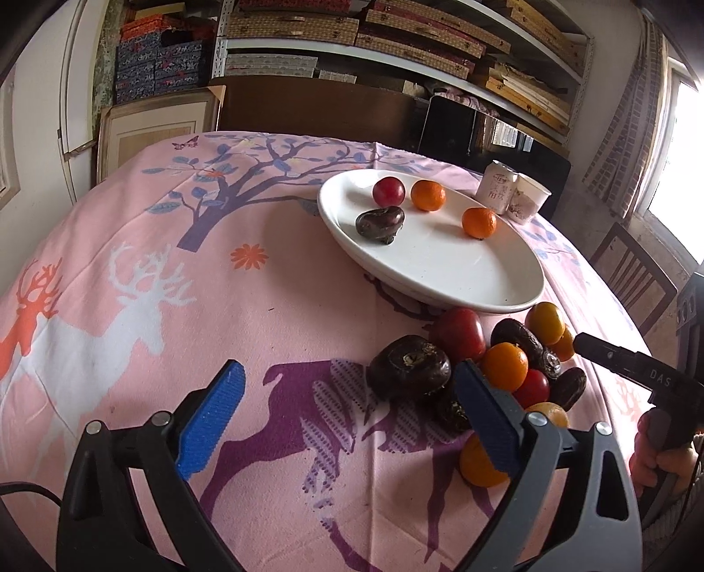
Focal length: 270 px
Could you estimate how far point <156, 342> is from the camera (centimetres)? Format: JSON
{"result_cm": 13.9}

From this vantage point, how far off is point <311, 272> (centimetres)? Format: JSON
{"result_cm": 21.6}

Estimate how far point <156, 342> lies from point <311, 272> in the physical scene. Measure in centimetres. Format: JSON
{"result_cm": 13.0}

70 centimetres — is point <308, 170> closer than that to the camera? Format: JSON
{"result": true}

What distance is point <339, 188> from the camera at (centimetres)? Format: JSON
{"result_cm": 28.8}

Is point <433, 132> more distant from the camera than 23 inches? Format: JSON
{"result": true}

